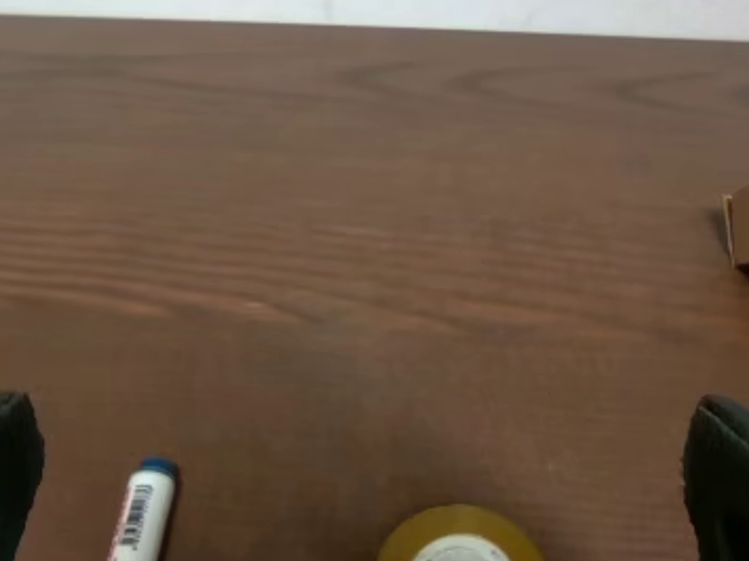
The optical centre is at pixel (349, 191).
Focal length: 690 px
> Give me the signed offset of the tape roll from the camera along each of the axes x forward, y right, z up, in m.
0.214, 0.033, -0.108
